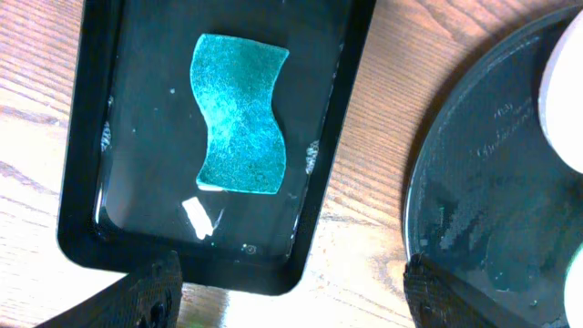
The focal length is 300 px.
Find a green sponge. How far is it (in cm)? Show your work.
Location: (238, 64)
Endpoints: (236, 191), (240, 38)
Size in pixels = √((240 − 236)² + (191 − 38)²) = 153 px
Actual size ≈ 11.4 cm
Depth = focal length × actual size ÷ size in pixels = 300 × 11.4 ÷ 153 = 22.4 cm
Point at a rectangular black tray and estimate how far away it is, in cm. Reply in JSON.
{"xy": [128, 183], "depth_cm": 24.8}
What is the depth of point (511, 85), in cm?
27.0
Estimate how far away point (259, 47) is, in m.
0.218
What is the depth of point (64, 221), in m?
0.217
